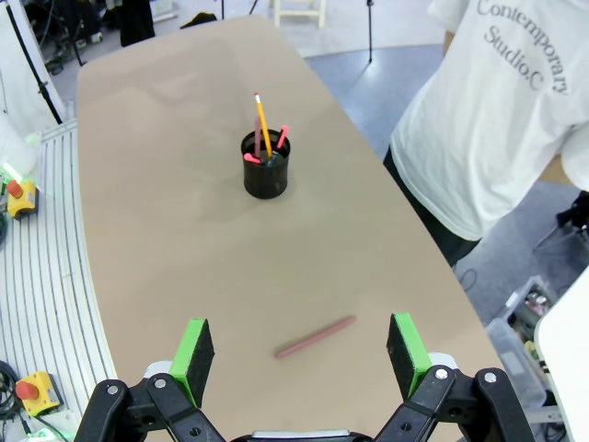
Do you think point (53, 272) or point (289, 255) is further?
point (53, 272)

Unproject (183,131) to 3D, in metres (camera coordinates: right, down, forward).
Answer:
(-0.239, -0.219, 0.666)

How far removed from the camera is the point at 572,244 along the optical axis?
1.750 m

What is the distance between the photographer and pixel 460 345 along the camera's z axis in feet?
1.664

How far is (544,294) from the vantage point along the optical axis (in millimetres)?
1323

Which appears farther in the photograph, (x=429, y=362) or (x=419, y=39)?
(x=419, y=39)

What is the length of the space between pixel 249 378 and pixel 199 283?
0.565 ft

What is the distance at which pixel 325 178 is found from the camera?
2.094 ft

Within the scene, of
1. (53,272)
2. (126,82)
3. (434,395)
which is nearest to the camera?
(434,395)

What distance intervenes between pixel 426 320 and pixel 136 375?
1.577ft

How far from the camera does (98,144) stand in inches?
25.12

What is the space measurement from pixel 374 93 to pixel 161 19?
6.828 ft

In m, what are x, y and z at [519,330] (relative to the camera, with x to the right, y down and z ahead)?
(1.096, 0.472, 1.330)

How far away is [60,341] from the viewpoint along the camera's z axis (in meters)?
0.571

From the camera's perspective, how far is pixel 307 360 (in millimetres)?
486

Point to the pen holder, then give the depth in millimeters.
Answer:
(267, 180), 560 millimeters

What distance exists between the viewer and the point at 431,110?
629 millimetres

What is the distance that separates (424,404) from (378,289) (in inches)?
18.59
